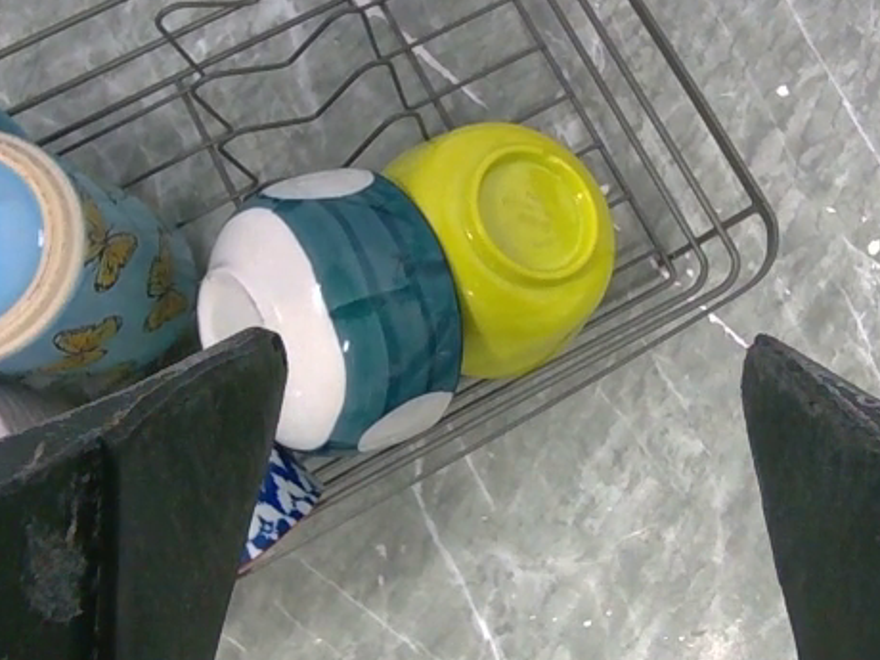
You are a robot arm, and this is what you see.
[request] fingertips to the butterfly-printed mug seen at (12, 272), forward component along the tool axis only?
[reply] Close to 8.7cm.
[request] can u tell if the butterfly-printed mug seen at (12, 272) is left or right of gripper
[reply] It's left for the butterfly-printed mug seen at (12, 272).
[request] tool tip to the yellow bowl seen at (507, 198), distance please
[reply] Something like 18.5cm.
